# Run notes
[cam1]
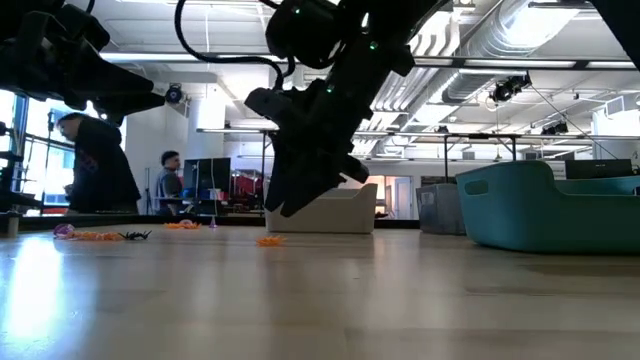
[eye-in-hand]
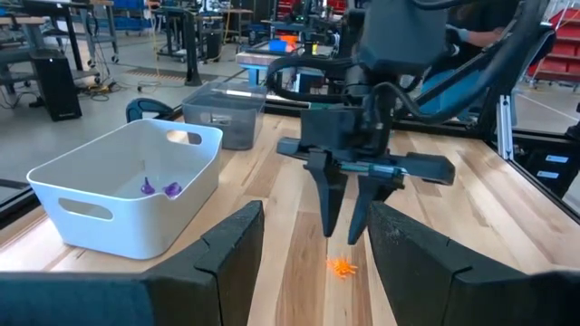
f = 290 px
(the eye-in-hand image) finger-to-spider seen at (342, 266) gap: 23.4 centimetres
